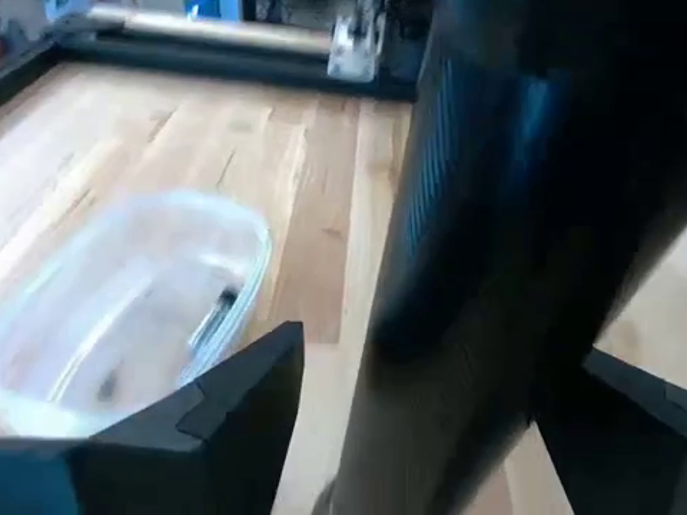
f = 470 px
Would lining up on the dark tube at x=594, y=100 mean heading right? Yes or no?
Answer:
yes
